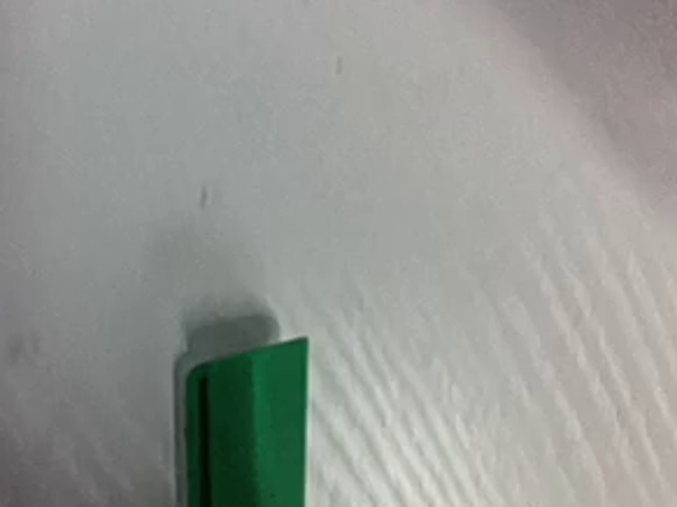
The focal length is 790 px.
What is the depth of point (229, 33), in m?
0.101
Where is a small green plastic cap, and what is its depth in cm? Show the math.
Pixel: (245, 398)
Edge pixels: (189, 504), (303, 506)
Apparent size = sqrt((303 - 189)^2 + (506 - 504)^2) = 114 px
True size: about 1.5 cm
Depth = focal length * true size / apparent size = 790 * 1.5 / 114 = 10.4 cm
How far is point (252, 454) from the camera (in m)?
0.096
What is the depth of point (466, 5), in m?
0.107
